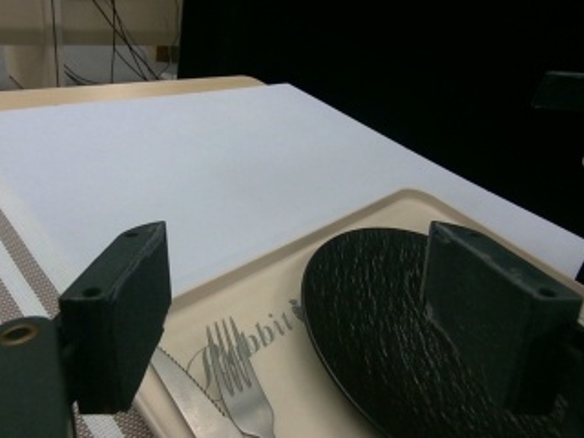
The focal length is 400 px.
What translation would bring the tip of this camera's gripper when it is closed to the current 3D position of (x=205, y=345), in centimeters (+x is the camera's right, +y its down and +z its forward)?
(-5.5, 7.0, 12.6)

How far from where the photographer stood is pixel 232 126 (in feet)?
1.673

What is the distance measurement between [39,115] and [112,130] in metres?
0.077

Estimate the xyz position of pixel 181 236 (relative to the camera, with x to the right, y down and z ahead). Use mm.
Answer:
(-90, 14, 318)

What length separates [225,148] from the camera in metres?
0.456

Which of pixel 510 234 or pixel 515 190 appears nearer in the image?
pixel 510 234

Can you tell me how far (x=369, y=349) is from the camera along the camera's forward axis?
25.9cm

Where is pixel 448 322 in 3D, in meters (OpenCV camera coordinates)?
(0.035, 0.023, 0.091)

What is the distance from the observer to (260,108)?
58.5 centimetres

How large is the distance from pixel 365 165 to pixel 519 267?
0.454 meters

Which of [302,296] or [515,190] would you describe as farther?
[515,190]

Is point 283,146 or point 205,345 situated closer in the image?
point 205,345

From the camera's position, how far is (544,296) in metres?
0.069

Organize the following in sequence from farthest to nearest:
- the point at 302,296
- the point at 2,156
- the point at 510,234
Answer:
the point at 510,234 > the point at 2,156 > the point at 302,296

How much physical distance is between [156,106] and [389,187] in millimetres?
312

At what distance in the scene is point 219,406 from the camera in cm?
21.4

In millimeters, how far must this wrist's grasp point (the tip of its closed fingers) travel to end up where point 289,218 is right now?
263

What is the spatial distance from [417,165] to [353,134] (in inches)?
4.07

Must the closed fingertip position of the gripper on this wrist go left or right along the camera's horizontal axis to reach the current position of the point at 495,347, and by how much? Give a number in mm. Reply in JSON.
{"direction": "right", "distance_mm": 36}

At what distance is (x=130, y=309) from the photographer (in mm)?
72

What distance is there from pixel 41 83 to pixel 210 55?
503 mm

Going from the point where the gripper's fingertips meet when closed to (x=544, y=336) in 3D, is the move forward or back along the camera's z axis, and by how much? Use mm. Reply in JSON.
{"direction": "back", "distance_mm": 44}

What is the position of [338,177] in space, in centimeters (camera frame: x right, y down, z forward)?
(5.4, -4.8, 47.1)

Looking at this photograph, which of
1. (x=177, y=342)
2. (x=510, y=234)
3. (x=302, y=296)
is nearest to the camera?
(x=177, y=342)

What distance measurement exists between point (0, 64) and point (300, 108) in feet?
2.588

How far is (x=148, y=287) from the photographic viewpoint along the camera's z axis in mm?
81

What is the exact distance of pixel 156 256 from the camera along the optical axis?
0.085 m
